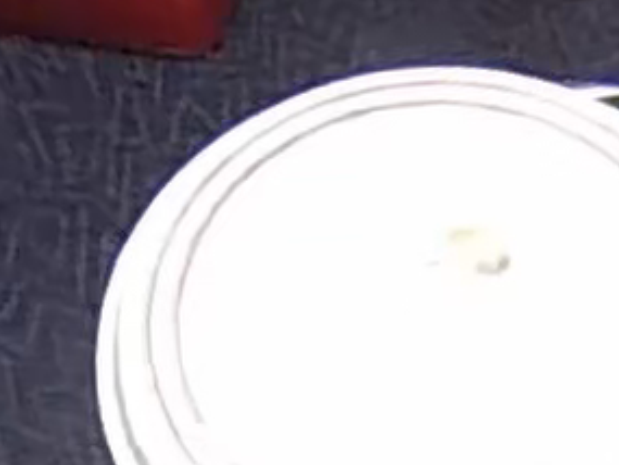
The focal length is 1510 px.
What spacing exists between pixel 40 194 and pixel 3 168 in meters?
0.03

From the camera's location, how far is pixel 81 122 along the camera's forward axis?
0.80 meters

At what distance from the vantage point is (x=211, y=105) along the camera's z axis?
799 mm

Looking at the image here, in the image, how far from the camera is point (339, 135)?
2.472ft

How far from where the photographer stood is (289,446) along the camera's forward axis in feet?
2.15

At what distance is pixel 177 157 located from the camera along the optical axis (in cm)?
77.9

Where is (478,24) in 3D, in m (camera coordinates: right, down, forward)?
(0.093, -0.114, 0.830)

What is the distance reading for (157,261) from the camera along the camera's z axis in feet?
2.36

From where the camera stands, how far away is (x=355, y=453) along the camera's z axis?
0.65 m

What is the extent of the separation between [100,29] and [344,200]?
17.8 cm

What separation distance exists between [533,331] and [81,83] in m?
0.28

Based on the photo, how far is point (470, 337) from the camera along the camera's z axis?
0.69 metres

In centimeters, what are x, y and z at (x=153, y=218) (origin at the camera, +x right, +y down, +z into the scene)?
(-7.6, -0.7, 74.1)

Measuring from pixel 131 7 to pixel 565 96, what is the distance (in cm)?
23.3

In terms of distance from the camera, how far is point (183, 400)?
2.208 feet

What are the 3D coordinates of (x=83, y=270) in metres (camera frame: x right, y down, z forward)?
(-0.110, 0.019, 0.744)
